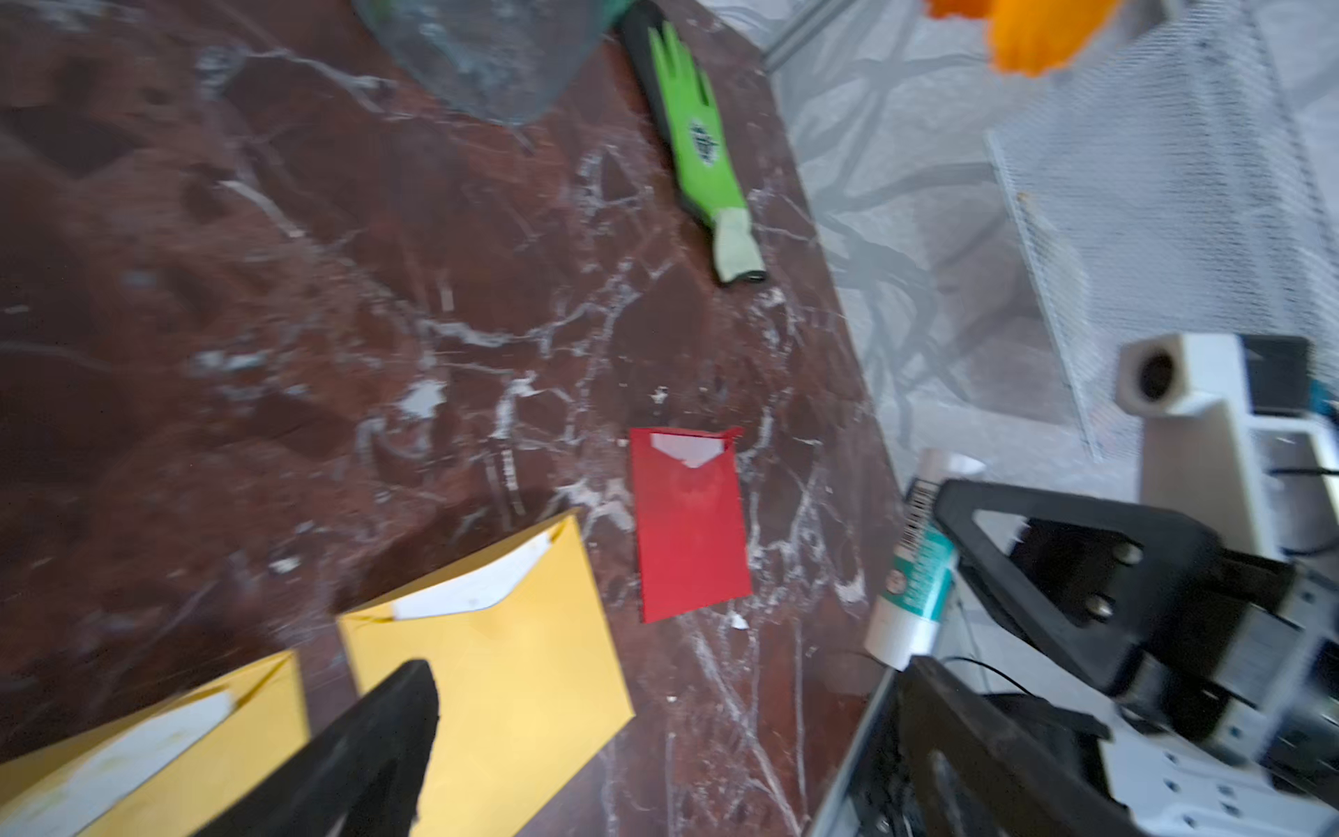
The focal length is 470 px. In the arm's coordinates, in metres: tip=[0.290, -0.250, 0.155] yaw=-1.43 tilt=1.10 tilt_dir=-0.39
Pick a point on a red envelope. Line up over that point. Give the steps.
Red envelope: at (689, 529)
Where the gripper would land: (413, 658)
Error right in the picture ≈ 0.159 m
Error up in the picture ≈ 0.069 m
Picture right, in the arm's axes = (cos(yaw), sin(yaw)) = (cos(-1.43), sin(-1.43)) = (0.140, -0.990)
Picture up, in the arm's axes = (-sin(yaw), cos(yaw)) = (0.990, 0.140)
Move = error right · picture right + error up · picture up = 0.159 · (0.140, -0.990) + 0.069 · (0.990, 0.140) = (0.091, -0.148) m
Target = tip + move = (0.290, -0.250) + (0.091, -0.148) = (0.381, -0.398) m
Length of the move = √(0.091² + (-0.148)²) = 0.174 m
Lined up before the move (within 0.02 m)? 0.174 ≥ 0.02, so no
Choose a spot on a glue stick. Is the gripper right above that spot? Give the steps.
Glue stick: at (914, 572)
Where the gripper would land: (413, 658)
Error right in the picture ≈ 0.141 m
Error up in the picture ≈ 0.031 m
Picture right, in the arm's axes = (cos(yaw), sin(yaw)) = (cos(-1.43), sin(-1.43)) = (0.140, -0.990)
Picture up, in the arm's axes = (-sin(yaw), cos(yaw)) = (0.990, 0.140)
Move = error right · picture right + error up · picture up = 0.141 · (0.140, -0.990) + 0.031 · (0.990, 0.140) = (0.050, -0.135) m
Target = tip + move = (0.290, -0.250) + (0.050, -0.135) = (0.340, -0.385) m
Length of the move = √(0.050² + (-0.135)²) = 0.144 m
Lined up (within 0.02 m)? 0.144 ≥ 0.02, so no
